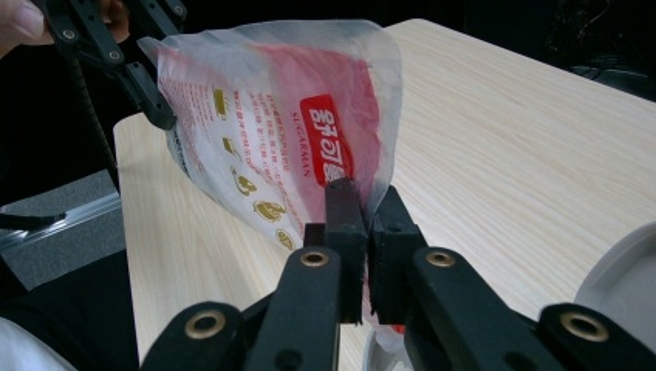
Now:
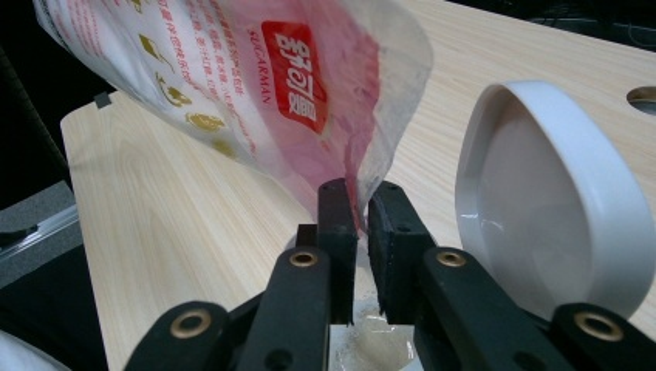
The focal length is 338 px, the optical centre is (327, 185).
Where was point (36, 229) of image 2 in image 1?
[64, 217]
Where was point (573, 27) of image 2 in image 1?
[620, 79]
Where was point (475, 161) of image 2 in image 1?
[610, 278]
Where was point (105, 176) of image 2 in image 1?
[154, 191]
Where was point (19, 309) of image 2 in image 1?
[53, 315]
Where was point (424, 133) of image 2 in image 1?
[486, 191]
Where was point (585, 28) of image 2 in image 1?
[633, 82]
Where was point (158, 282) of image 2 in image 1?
hidden
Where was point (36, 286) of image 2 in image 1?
[71, 291]
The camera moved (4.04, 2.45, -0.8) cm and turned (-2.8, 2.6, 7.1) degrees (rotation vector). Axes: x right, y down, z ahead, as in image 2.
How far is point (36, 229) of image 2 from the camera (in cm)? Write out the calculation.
Same point in image 1: (64, 217)
Lens distortion: small
Corrected for the turn = (64, 217) rotated by (2.8, -2.6, -7.1) degrees = (45, 236)
Shift in x = 45 − 36 = 9 px, too small to triangulate
Depth by eye ≈ 122.2 cm
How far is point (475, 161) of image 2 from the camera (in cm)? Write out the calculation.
Same point in image 1: (610, 278)
Lens distortion: small
Corrected for the turn = (610, 278) rotated by (2.8, -2.6, -7.1) degrees = (590, 225)
Shift in x = 590 − 475 = 115 px
Pixels from centre = 590 − 327 = 263 px
Depth = (focal length × move right − pixels from centre × move ahead) ÷ shift = (338 × 4.04 − 263 × (-0.8)) ÷ 115 = (1365.52 − (-210.4)) ÷ 115 = 1575.92 ÷ 115 = 13.7 cm
